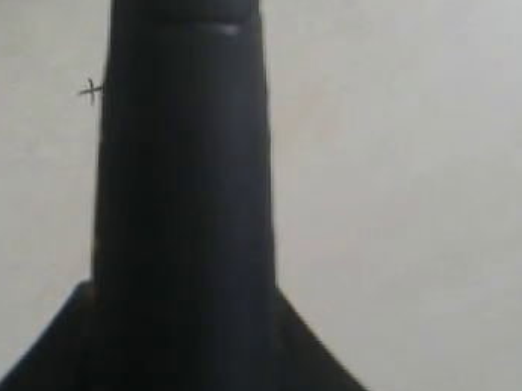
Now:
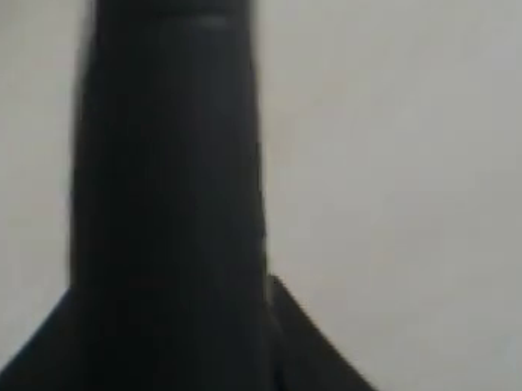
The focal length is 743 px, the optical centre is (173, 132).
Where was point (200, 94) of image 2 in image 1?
moved
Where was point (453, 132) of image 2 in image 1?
[334, 185]
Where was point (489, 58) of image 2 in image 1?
[363, 126]
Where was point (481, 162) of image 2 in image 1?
[357, 210]
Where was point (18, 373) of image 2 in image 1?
on the gripper
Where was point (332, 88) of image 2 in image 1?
hidden
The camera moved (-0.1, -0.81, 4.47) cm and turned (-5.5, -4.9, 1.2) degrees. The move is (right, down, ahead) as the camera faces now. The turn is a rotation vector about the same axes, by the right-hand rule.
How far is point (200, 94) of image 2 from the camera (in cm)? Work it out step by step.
Match in image 1: it moved, so can't triangulate
Depth ≈ 7.8 cm
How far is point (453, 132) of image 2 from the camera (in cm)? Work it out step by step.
Match in image 1: (334, 185)
Lens distortion: small
Corrected for the turn = (334, 185) rotated by (5.5, 4.9, -1.2) degrees = (402, 110)
Parallax in x = 402 − 453 = -51 px
Pixels from centre = 402 − 173 = 229 px
Depth = (focal length × move right − pixels from centre × move ahead) ÷ parallax = (743 × (-0.1) − 229 × 4.47) ÷ (-51) = (-74.3 − 1023.63) ÷ (-51) = -1097.93 ÷ (-51) = 21.5 cm
